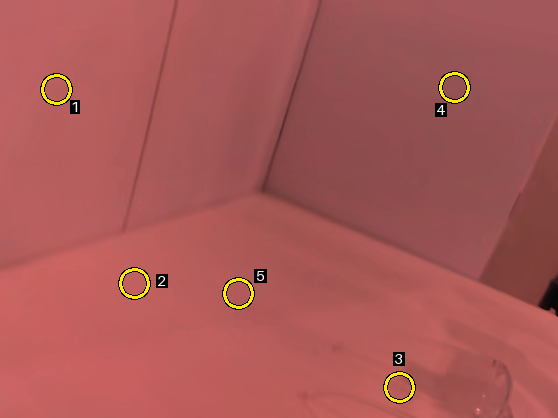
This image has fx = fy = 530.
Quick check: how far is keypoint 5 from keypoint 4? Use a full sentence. The vector from keypoint 5 to keypoint 4 has a length of 19.0 inches.
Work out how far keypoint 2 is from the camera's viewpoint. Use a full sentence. From the viewpoint of this photo, keypoint 2 is 20.0 inches away.
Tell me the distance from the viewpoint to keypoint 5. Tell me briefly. Keypoint 5 appears at a camera distance of 21.9 inches.
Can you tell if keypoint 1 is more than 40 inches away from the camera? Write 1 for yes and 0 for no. 0
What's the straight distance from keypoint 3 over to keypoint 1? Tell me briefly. The distance from keypoint 3 to keypoint 1 is 15.4 inches.
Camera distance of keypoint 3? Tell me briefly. Keypoint 3 sits 19.1 inches from the camera.
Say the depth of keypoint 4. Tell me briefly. Measured from the camera, keypoint 4 is 31.8 inches away.
